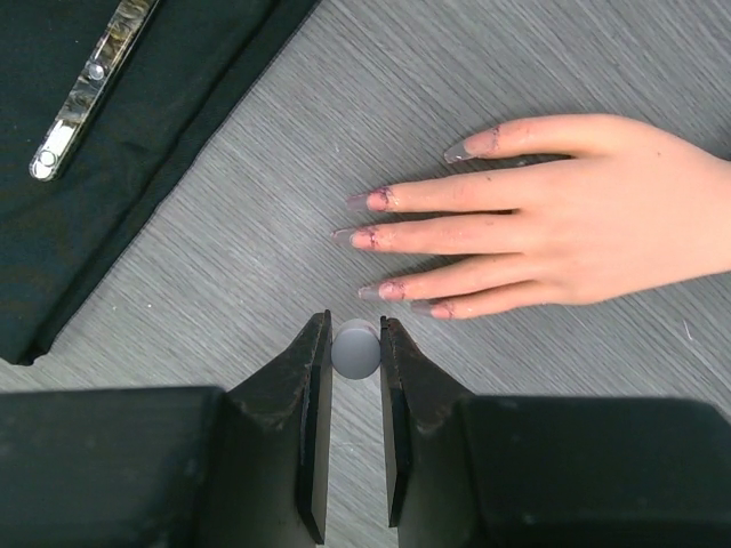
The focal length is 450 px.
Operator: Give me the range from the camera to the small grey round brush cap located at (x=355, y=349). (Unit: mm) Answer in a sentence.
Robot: Seen from the camera, the small grey round brush cap located at (x=355, y=349) lies at a depth of 135 mm.
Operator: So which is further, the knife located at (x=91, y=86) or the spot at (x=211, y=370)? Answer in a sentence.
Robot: Comparing how far the knife located at (x=91, y=86) and the spot at (x=211, y=370) are from the camera, the farther is the spot at (x=211, y=370).
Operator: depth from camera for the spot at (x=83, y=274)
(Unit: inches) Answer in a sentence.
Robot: In camera coordinates, the spot at (x=83, y=274) has a depth of 8.7 in.
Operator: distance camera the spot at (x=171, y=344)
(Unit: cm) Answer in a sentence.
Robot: The spot at (x=171, y=344) appears at a camera distance of 23.7 cm.
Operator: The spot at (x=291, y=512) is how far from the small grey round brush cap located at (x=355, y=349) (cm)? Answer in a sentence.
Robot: The estimated distance from the spot at (x=291, y=512) to the small grey round brush cap located at (x=355, y=349) is 6.9 cm.
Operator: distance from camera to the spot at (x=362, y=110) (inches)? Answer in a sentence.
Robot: From the viewpoint of this photo, the spot at (x=362, y=110) is 8.5 in away.
